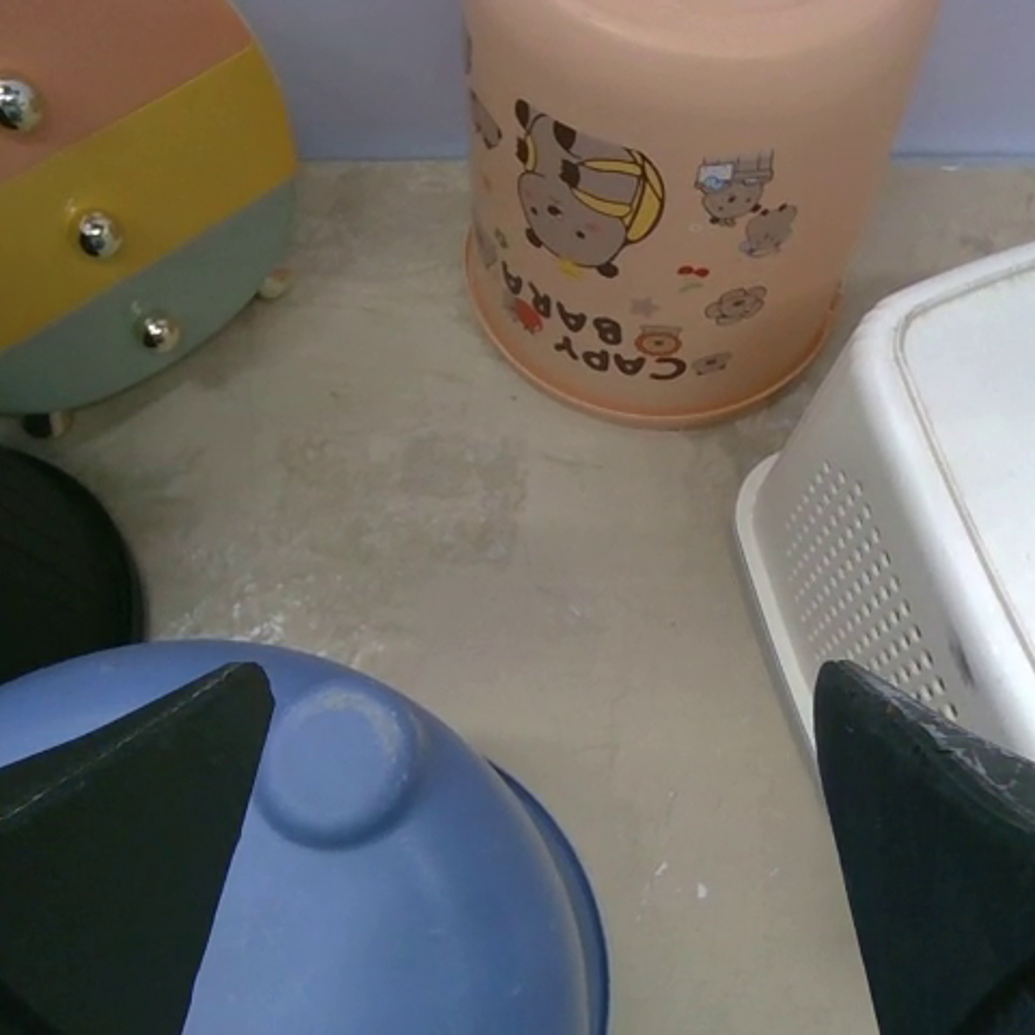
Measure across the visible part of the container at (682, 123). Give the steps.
Physical size ≈ 20.1 cm
Opposite edges: (473, 213), (870, 213)
Size in pixels = 870 − 473 = 397 px
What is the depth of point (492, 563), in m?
0.520
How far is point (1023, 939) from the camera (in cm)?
8.0
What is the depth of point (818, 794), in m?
0.476
